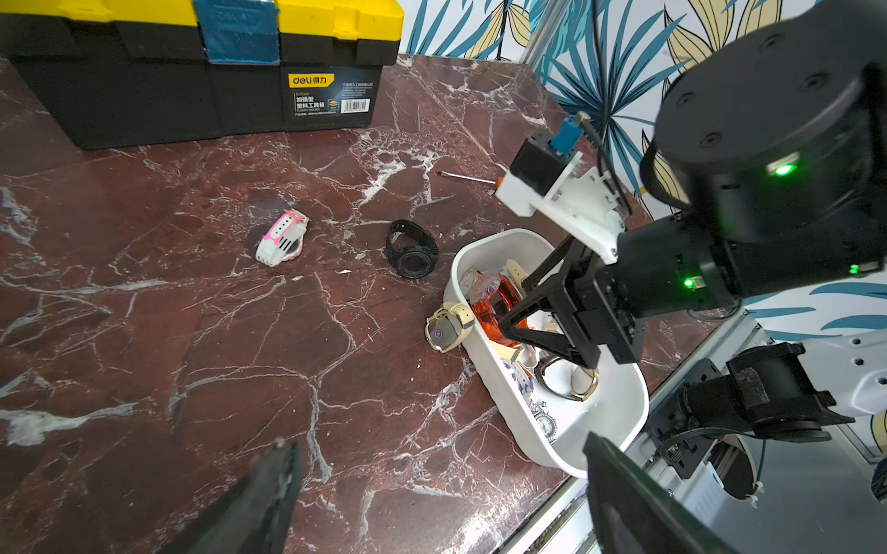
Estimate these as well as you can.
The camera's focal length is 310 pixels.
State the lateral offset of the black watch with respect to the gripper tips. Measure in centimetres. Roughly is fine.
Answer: left by 3 centimetres
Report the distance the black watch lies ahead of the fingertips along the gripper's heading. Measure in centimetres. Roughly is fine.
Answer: 27 centimetres
